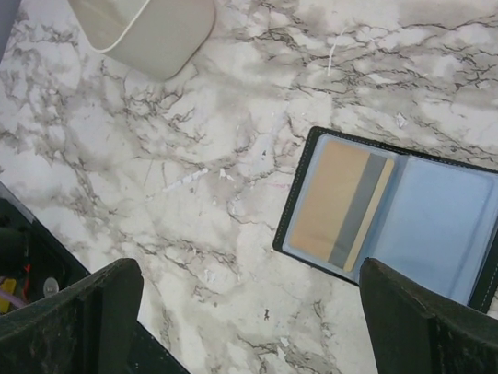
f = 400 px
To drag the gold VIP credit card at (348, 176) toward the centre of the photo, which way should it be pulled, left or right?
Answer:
left
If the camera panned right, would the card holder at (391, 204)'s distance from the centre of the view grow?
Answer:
no
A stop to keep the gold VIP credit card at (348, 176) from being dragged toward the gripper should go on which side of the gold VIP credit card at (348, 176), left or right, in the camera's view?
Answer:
left
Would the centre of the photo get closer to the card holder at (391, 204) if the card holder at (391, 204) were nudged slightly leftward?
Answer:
yes
